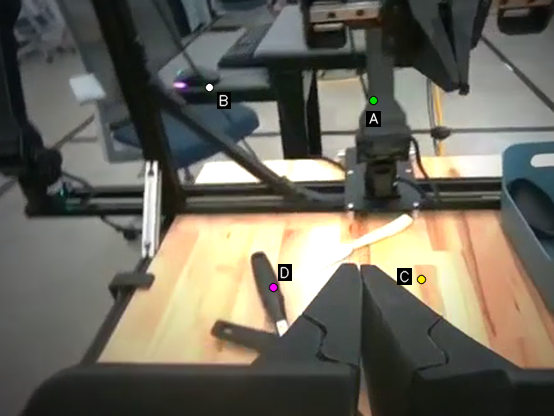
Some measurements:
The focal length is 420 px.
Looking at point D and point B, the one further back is point B.
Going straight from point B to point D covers 71 cm.
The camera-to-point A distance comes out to 61 cm.
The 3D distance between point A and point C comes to 27 cm.
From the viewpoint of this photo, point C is 56 cm away.
